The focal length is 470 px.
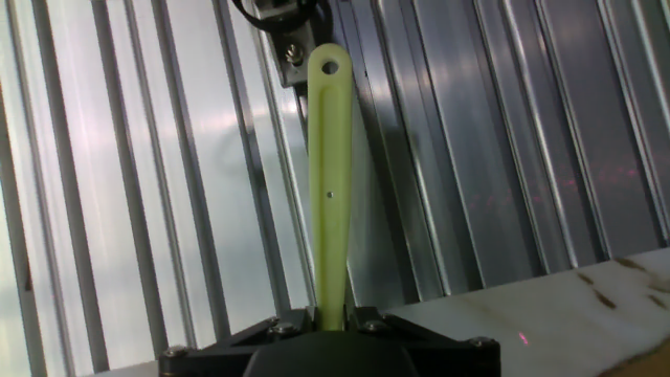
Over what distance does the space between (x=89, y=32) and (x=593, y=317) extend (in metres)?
0.368

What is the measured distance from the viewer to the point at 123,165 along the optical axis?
308 millimetres

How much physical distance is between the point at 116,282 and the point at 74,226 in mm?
45

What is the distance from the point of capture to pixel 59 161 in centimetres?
31.0

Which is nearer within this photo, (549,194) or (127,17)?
(549,194)

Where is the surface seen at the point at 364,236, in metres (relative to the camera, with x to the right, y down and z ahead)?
(0.017, 0.033, 0.298)

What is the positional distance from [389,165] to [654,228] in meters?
0.166

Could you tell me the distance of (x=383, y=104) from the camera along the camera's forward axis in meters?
0.305

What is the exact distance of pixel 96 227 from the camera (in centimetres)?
30.6

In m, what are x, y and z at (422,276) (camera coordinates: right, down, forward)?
(0.052, 0.058, 0.295)

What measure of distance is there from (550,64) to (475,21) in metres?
0.055

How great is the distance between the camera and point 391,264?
0.972 ft

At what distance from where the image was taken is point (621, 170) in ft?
0.969

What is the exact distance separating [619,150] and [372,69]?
16.3 cm

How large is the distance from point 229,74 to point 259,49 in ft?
0.083

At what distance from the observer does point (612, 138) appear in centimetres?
29.7

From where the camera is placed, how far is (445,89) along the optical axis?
0.999ft

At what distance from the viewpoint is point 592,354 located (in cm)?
28.5

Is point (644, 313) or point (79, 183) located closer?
point (644, 313)

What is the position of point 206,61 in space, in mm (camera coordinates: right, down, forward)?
(-86, -81, 312)
